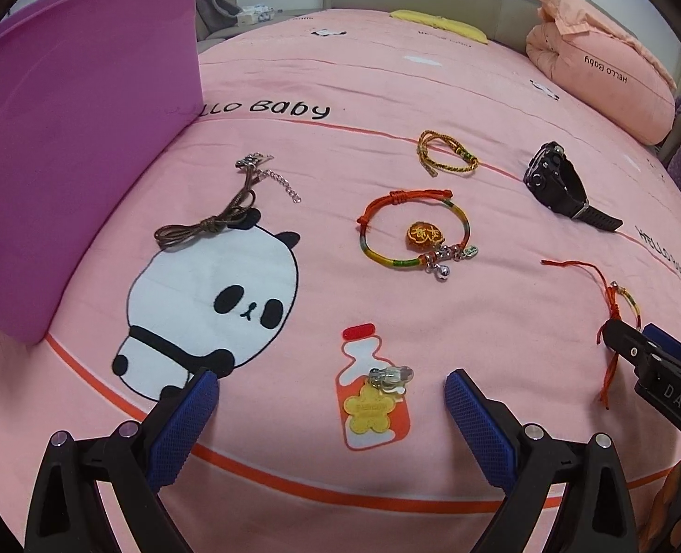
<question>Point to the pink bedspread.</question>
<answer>(495, 258)</answer>
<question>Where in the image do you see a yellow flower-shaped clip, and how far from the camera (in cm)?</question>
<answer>(372, 408), 10.5 cm</answer>
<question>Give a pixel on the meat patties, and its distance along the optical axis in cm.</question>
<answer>This photo doesn't show any meat patties.</answer>
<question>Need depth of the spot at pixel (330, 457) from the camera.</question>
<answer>Approx. 9.4 cm.</answer>
